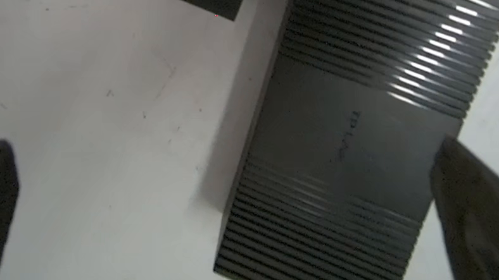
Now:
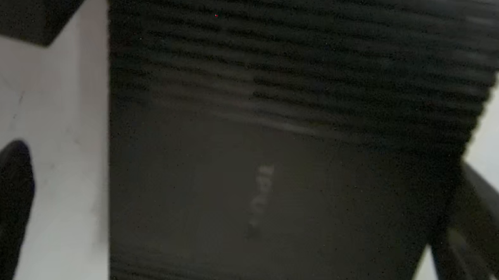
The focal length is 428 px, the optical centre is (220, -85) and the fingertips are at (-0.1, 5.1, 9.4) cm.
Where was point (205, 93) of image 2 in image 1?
[331, 58]
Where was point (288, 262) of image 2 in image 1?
[355, 179]
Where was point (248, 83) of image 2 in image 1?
[355, 55]
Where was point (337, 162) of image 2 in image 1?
[394, 114]
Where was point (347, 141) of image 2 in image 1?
[402, 100]
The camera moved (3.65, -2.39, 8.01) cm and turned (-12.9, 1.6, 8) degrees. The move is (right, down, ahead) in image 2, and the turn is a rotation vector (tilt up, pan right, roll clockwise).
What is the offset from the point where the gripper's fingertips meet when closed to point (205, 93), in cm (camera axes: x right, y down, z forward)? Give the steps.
Same point in image 1: (331, 58)
Lens distortion: small
Corrected for the turn = (331, 58) rotated by (12.9, -1.6, -8) degrees = (325, -58)
Disparity in y = -58 - 93 = -151 px
Pixels from centre = -58 - (-85) = 27 px
Depth = (focal length * move down - pixels from centre * move ahead) / disparity = (428 * (-2.39) - 27 * 8.01) / (-151) = (-1022.92 - 216.27) / (-151) = -1239.19 / (-151) = 8.2 cm
Right of the camera ~ -0.3 cm
Down from the camera ~ 3.2 cm
From the fingertips = (right, down, depth) - fingertips = (-0.3, 3.2, 8.2) - (-0.1, 5.1, 9.4) = (-0.2, -1.9, -1.2) cm
Between the fingers? no
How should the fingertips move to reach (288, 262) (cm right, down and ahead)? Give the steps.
Same point in image 1: (355, 179)
Lens distortion: small
Corrected for the turn = (355, 179) rotated by (12.9, -1.6, -8) degrees = (355, 42)
Disparity in y = 42 - 262 = -220 px
Pixels from centre = 42 - (-85) = 127 px
Depth = (focal length * move down - pixels from centre * move ahead) / disparity = (428 * (-2.39) - 127 * 8.01) / (-220) = (-1022.92 - 1017.27) / (-220) = -2040.19 / (-220) = 9.3 cm
Right of the camera ~ 1.5 cm
Down from the camera ~ 7.1 cm
From the fingertips = (right, down, depth) - fingertips = (1.5, 7.1, 9.3) - (-0.1, 5.1, 9.4) = (1.6, 2.0, -0.1) cm
Between the fingers? maybe
